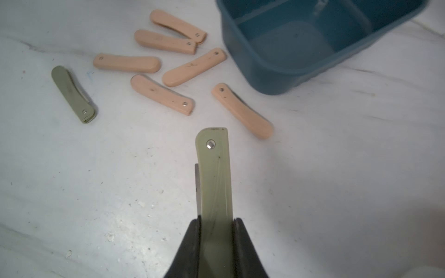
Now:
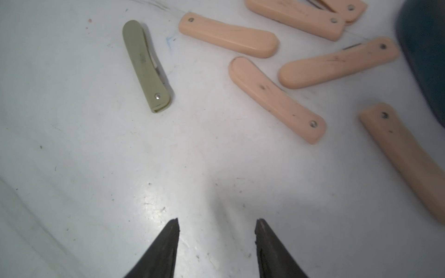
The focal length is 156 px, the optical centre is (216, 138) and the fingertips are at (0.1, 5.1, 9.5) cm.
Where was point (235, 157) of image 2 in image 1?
[145, 136]
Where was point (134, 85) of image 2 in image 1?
[67, 109]
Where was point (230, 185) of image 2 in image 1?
[144, 154]
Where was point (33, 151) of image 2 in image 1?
out of view
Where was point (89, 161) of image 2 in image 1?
[39, 170]
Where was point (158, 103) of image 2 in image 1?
[86, 115]
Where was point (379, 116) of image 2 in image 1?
[219, 90]
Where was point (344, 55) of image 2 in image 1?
[195, 61]
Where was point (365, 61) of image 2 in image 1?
[208, 62]
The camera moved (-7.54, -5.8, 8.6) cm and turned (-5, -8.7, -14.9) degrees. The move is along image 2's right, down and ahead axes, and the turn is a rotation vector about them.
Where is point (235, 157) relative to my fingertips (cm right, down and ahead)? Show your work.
Same point in image 1: (145, 136)
Lens distortion: small
Without the rotation = (145, 136) rotated by (5, 8.7, 14.9) degrees = (176, 108)
Parallax in x = 176 - 235 = -59 px
Pixels from centre = 176 - 216 = -40 px
Depth = (focal length · move right - pixels from centre · move ahead) / parallax = (156 · (-7.54) - (-40) · 8.6) / (-59) = (-1176.24 - (-344)) / (-59) = -832.24 / (-59) = 14.1 cm
Right of the camera = (x - centre x) · depth / focal length = (235 - 216) · 14.1 / 156 = 1.7 cm
Down from the camera = (y - centre y) · depth / focal length = (157 - 138) · 14.1 / 156 = 1.7 cm
From the fingertips = (right, down, depth) - fingertips = (1.7, 1.7, 14.1) - (0.1, 5.1, 9.5) = (1.6, -3.4, 4.6) cm
Would closing now pinch that exact spot? no
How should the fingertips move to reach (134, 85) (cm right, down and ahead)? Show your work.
Same point in image 1: (67, 109)
Lens distortion: small, but non-square pixels can throw off triangulation
Estimated depth ≈ 16.2 cm
Right of the camera ≈ -8.5 cm
Down from the camera ≈ -5.2 cm
From the fingertips = (right, down, depth) - fingertips = (-8.5, -5.2, 16.2) - (0.1, 5.1, 9.5) = (-8.6, -10.3, 6.7) cm
Would closing now pinch that exact spot? no
